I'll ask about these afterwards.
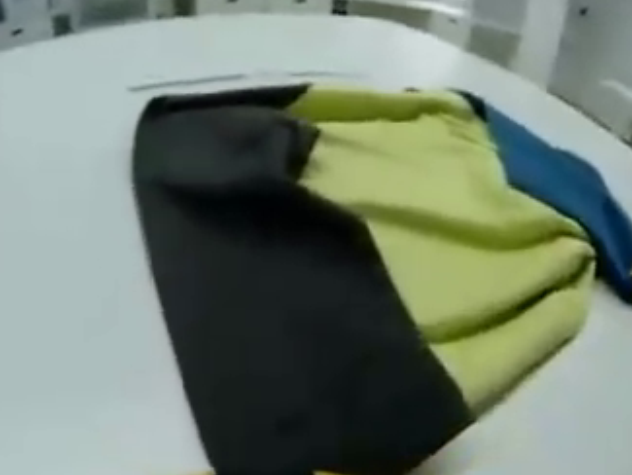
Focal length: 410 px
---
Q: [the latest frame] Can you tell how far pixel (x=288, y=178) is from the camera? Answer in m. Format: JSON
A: {"estimate_m": 0.24}
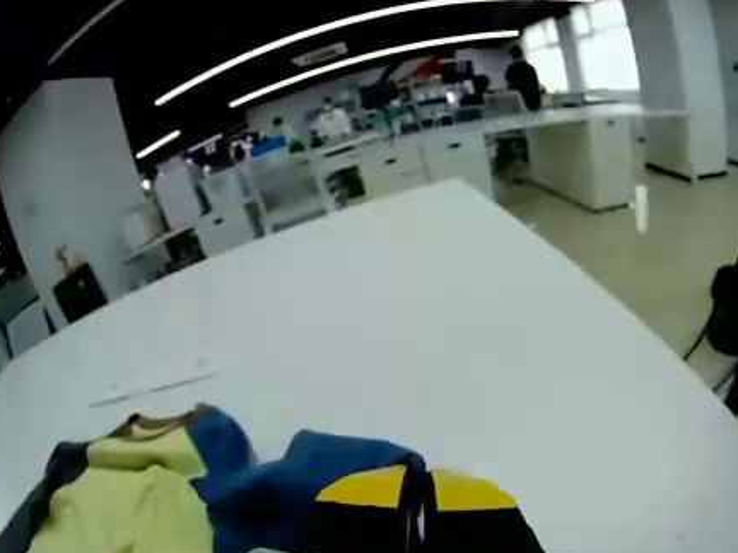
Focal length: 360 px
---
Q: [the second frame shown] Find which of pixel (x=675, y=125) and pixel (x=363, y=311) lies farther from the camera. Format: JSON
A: {"estimate": "pixel (x=675, y=125)"}
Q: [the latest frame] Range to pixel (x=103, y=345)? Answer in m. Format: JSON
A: {"estimate_m": 0.63}
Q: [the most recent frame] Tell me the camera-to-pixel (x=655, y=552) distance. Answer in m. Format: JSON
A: {"estimate_m": 0.10}
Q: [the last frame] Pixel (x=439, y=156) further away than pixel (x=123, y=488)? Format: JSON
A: {"estimate": true}
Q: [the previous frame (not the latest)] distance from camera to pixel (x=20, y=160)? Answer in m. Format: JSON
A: {"estimate_m": 0.27}
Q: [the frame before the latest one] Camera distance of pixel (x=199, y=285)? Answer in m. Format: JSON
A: {"estimate_m": 0.18}
